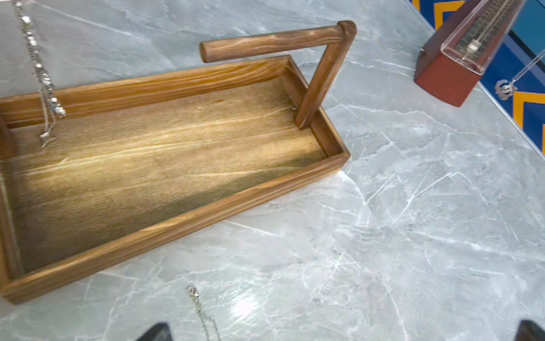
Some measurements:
closest to lens, the stand at [176, 229] or the point at [425, 141] - the stand at [176, 229]
estimated 3D distance, the point at [425, 141] to the stand at [176, 229] - 0.35 m
the point at [282, 17] vs the point at [519, 270] nearer - the point at [519, 270]
the point at [68, 273] vs the point at [355, 194] nearer - the point at [68, 273]
extra depth of the point at [544, 199] over the point at [493, 295] - 0.10 m
